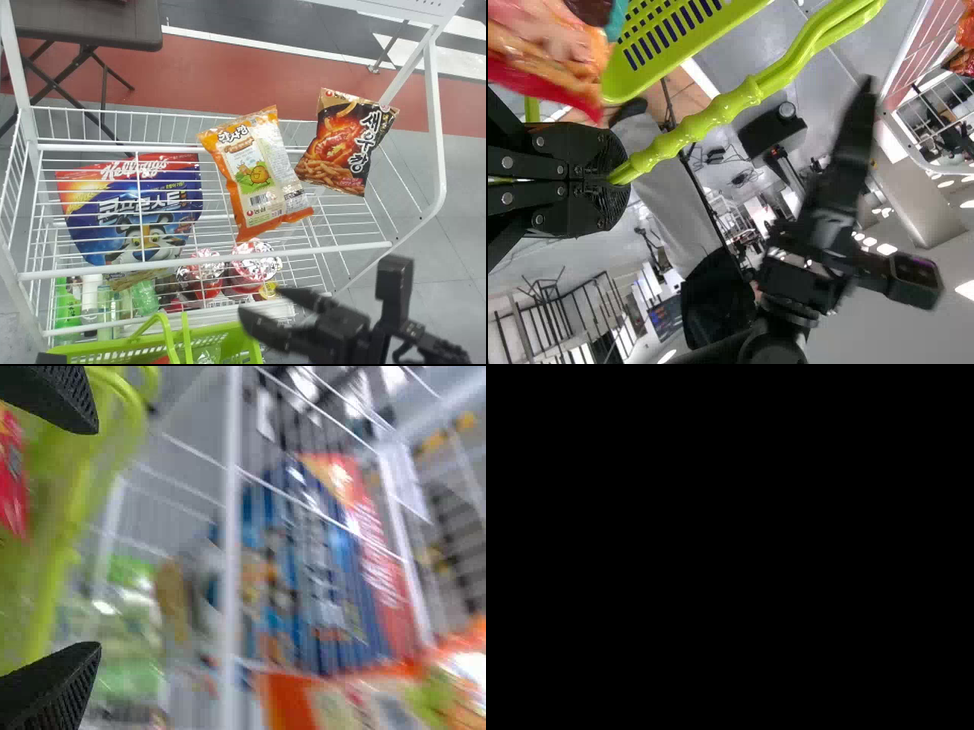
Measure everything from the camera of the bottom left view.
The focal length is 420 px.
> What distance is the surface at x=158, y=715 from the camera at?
~0.746 m
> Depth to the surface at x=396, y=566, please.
~0.470 m
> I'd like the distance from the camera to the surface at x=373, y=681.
~0.265 m
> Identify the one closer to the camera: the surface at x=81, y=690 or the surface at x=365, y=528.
the surface at x=81, y=690
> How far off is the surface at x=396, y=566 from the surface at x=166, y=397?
~1.555 m
